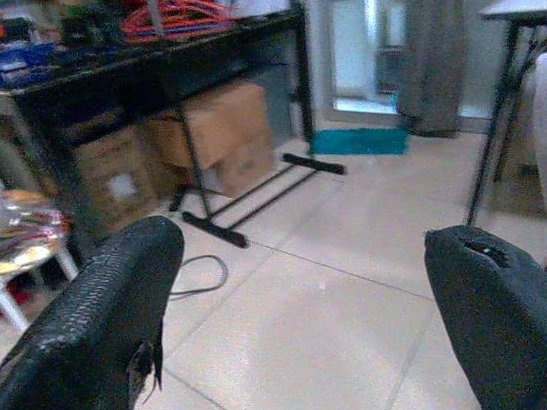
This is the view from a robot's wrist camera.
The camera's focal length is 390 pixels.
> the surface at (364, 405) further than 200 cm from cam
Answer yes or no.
No.
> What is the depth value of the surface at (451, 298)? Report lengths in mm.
Approximately 91 mm.
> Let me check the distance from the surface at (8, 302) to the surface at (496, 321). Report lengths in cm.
Approximately 126.0 cm.
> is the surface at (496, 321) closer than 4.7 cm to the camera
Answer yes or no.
No.
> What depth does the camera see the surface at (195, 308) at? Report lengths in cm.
Approximately 115.3 cm.
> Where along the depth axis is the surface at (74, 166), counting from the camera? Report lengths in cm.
Approximately 110.0 cm.
